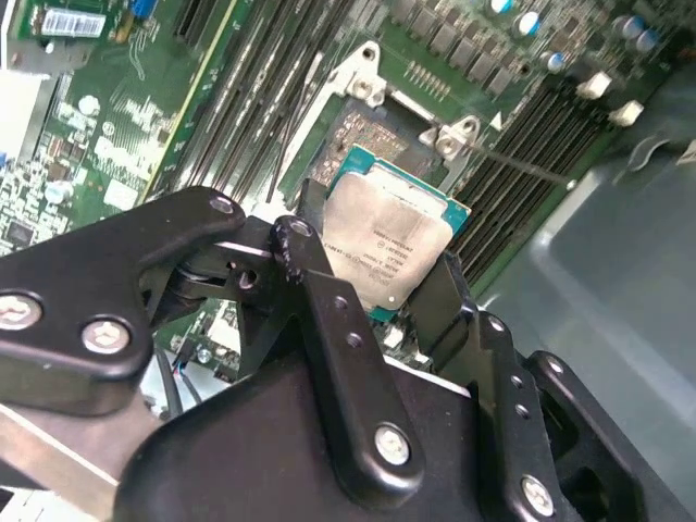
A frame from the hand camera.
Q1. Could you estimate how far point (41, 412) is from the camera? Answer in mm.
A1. It's about 57mm away.

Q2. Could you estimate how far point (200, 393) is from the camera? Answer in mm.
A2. It's about 282mm away.

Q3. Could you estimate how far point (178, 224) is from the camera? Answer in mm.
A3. It's about 93mm away.

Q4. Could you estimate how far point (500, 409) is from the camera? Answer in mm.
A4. It's about 85mm away.

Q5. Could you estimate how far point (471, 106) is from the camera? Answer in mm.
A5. It's about 197mm away.

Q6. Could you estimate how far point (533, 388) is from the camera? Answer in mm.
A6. It's about 99mm away.

